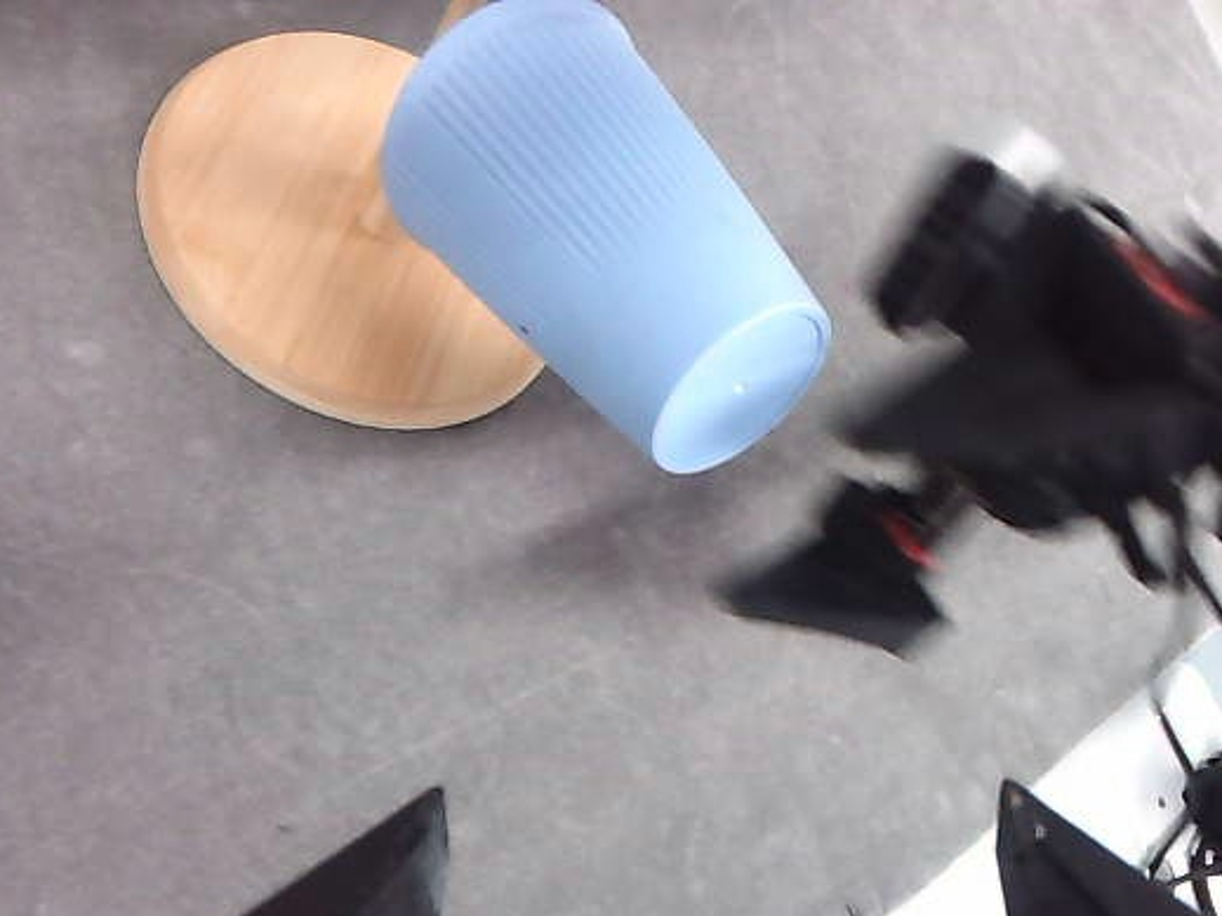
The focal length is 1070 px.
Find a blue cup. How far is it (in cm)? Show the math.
Pixel: (549, 170)
Opposite edges: (498, 312), (714, 156)
Size in the image = sqrt((714 - 498)^2 + (312 - 156)^2) = 266 px
Physical size: about 6.9 cm
Distance from the camera = focal length * physical size / size in the image = 1070 * 6.9 / 266 = 27.8 cm
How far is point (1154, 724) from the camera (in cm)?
56.7
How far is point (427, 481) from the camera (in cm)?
38.4
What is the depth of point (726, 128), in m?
0.511
